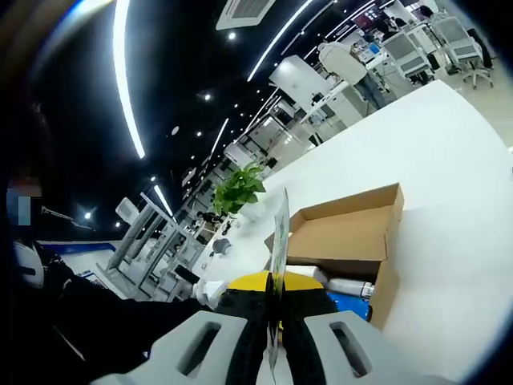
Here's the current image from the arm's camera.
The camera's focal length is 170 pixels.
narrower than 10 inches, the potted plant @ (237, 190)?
Yes

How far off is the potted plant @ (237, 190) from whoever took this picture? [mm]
907 millimeters

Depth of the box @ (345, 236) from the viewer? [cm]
29.0 centimeters

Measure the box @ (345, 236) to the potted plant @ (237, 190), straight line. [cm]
70.1 centimeters

